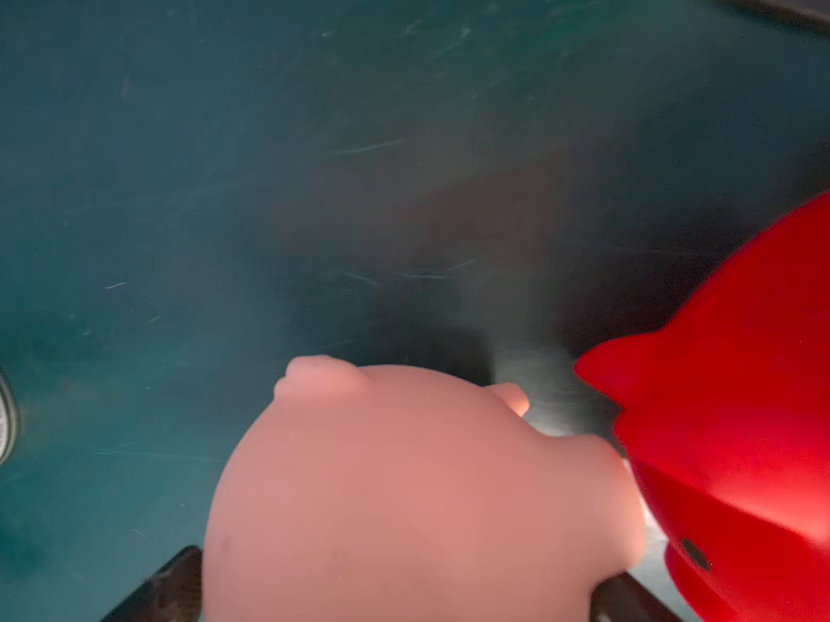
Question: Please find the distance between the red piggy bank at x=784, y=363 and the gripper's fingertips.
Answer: 0.092 m

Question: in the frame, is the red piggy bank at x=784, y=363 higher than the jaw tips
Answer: yes

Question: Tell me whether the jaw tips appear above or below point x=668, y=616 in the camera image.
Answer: above

